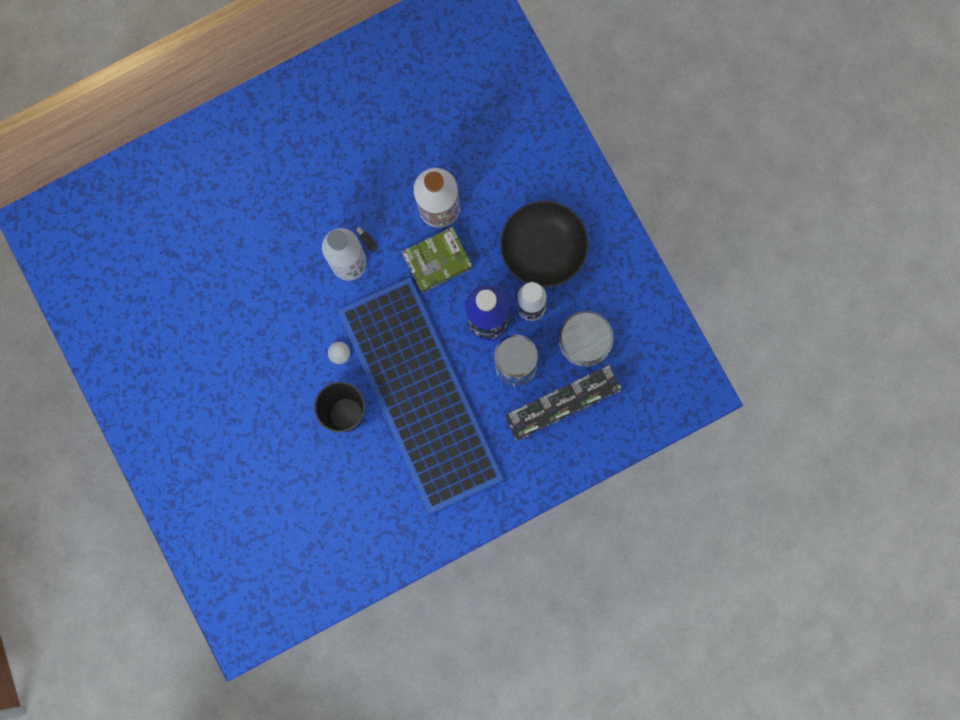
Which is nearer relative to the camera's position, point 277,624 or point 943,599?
point 277,624

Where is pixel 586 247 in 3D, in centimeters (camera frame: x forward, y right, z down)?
(273.9, 16.9, -17.8)

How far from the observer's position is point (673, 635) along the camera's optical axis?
3370 mm

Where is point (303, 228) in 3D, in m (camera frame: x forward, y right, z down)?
(2.788, -0.285, -0.212)

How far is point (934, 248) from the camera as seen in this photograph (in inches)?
136.37

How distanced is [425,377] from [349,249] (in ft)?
0.817

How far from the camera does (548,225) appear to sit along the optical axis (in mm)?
2773

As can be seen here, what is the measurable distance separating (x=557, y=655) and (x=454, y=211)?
1.054m

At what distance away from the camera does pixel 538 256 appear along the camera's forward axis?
108.92 inches

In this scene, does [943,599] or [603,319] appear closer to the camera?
[603,319]

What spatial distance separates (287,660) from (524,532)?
1.732 ft

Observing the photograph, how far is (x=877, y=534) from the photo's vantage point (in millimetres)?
3387

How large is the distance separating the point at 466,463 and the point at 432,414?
0.311ft

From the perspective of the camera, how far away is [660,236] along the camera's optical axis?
11.425 ft

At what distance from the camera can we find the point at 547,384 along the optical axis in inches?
107.92

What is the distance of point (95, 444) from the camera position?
345.4cm
